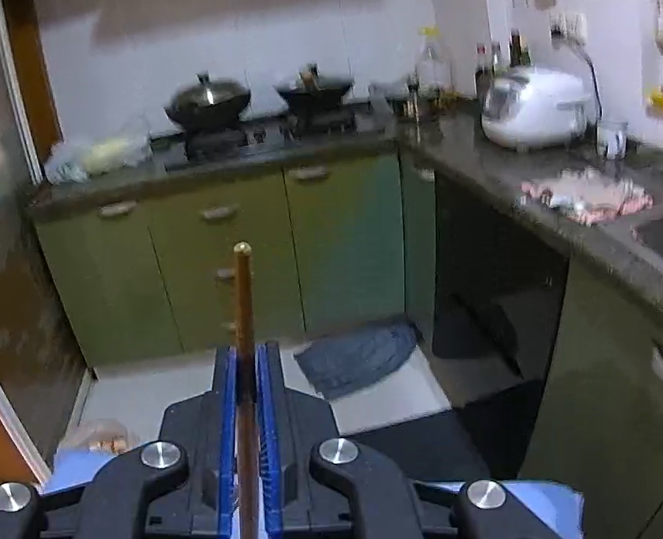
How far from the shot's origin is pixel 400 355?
1.803m

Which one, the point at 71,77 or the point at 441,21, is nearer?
the point at 71,77

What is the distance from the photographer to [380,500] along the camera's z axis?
72 mm

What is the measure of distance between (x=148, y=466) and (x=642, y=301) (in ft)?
2.438

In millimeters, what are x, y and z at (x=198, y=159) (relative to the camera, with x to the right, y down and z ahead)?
(-440, -372, 1529)

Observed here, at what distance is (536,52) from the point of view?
1.464 m

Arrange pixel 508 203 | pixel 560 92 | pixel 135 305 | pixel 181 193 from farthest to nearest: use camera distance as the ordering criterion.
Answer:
pixel 135 305, pixel 181 193, pixel 560 92, pixel 508 203

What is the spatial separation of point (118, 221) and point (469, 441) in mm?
1340

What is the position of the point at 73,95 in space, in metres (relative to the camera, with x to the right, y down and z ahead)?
(-1.068, -0.741, 1.703)

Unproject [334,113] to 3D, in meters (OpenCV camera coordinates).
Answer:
(0.022, -0.578, 1.719)

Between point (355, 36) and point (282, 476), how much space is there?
2.101m

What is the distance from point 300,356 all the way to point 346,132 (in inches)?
34.11

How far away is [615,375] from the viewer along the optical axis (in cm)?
70.7

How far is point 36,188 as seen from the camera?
1.475 meters

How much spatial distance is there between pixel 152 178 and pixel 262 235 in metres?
0.419

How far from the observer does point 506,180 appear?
106.9cm

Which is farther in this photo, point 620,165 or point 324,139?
point 324,139

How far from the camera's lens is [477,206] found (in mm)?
1126

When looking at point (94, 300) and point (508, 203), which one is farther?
point (94, 300)

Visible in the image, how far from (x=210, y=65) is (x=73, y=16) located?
0.639 meters

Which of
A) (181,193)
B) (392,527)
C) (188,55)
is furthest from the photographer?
(188,55)

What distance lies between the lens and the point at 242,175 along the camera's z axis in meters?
1.488

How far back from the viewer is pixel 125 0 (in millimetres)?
1597
